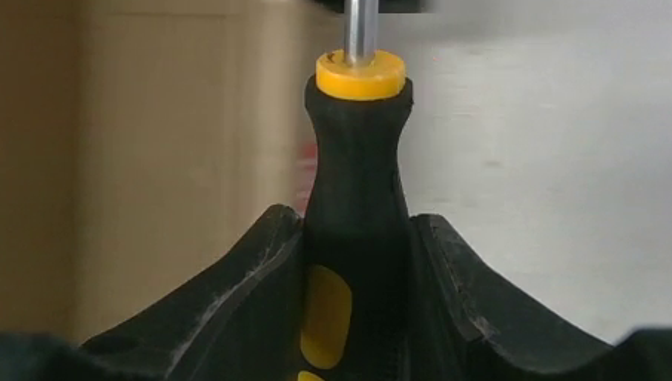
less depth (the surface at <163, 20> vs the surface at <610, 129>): The surface at <610, 129>.
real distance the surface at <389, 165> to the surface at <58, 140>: 40 cm.
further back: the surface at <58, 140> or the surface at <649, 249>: The surface at <58, 140>.
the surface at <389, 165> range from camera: 12 cm.
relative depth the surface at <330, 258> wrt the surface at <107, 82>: -35 cm.
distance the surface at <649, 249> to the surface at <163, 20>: 36 cm.
